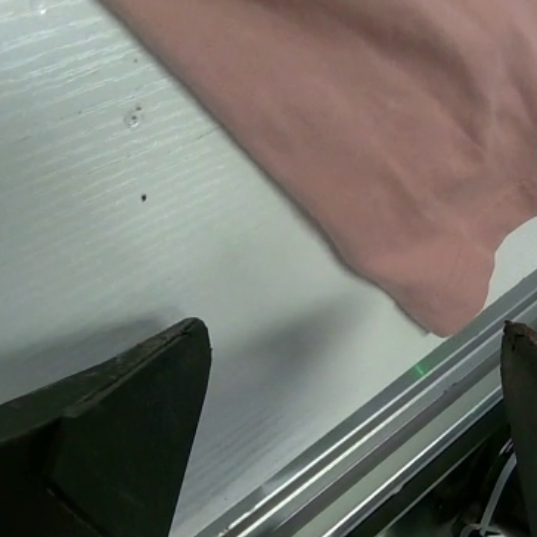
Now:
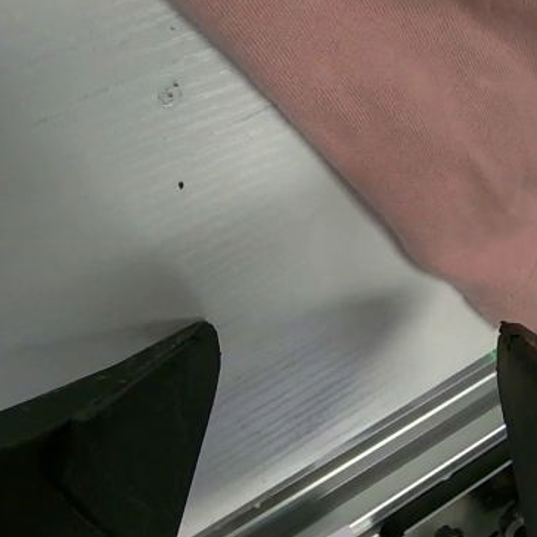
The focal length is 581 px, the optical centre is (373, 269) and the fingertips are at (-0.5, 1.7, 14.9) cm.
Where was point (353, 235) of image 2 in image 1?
[294, 243]
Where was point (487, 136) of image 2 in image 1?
[400, 149]
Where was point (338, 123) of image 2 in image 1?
[277, 139]
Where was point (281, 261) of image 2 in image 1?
[231, 269]
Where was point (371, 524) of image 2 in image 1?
out of view
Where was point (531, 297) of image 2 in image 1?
[454, 296]
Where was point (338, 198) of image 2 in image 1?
[280, 208]
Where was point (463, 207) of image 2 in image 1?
[386, 213]
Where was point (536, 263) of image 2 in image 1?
[454, 266]
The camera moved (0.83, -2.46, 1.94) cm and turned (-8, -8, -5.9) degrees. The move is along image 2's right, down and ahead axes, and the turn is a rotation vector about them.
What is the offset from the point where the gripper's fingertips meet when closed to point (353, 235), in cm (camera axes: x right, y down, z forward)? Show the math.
In image 1: (294, 243)
Lens distortion: small
With the camera's turn undone = (294, 243) rotated by (8, 8, 5.9) degrees = (382, 157)
Disparity in y = 157 − 235 = -78 px
Pixels from centre = 157 − 269 = -112 px
Depth = (focal length × move down − pixels from centre × move ahead) ÷ disparity = (581 × (-2.46) − (-112) × 1.94) ÷ (-78) = (-1429.26 − (-217.28)) ÷ (-78) = -1211.98 ÷ (-78) = 15.5 cm
Right of the camera = (x − centre x) × depth ÷ focal length = (353 − 373) × 15.5 ÷ 581 = -0.5 cm
Down from the camera = (y − centre y) × depth ÷ focal length = (235 − 269) × 15.5 ÷ 581 = -0.9 cm
Offset = (right, down, depth) − fingertips = (-0.5, -0.9, 15.5) − (-0.5, 1.7, 14.9) = (0.0, -2.6, 0.6) cm
Would the fingertips close on that exact spot? no
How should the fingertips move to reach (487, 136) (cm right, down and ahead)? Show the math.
In image 1: (400, 149)
Lens distortion: small
With the camera's turn undone = (400, 149) rotated by (8, 8, 5.9) degrees = (502, 66)
Disparity in y = 66 − 136 = -70 px
Pixels from centre = 66 − 269 = -203 px
Depth = (focal length × move down − pixels from centre × move ahead) ÷ disparity = (581 × (-2.46) − (-203) × 1.94) ÷ (-70) = (-1429.26 − (-393.82)) ÷ (-70) = -1035.44 ÷ (-70) = 14.8 cm
Right of the camera = (x − centre x) × depth ÷ focal length = (487 − 373) × 14.8 ÷ 581 = 2.9 cm
Down from the camera = (y − centre y) × depth ÷ focal length = (136 − 269) × 14.8 ÷ 581 = -3.4 cm
Offset = (right, down, depth) − fingertips = (2.9, -3.4, 14.8) − (-0.5, 1.7, 14.9) = (3.4, -5.1, -0.1) cm
Would the fingertips close on that exact spot? no
